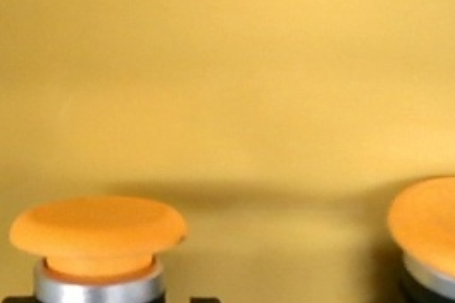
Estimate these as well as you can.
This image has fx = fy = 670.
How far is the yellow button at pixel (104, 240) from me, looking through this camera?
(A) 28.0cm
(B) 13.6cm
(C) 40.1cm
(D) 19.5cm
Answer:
B
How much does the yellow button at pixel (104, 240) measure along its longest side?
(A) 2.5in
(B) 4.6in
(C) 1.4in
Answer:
C
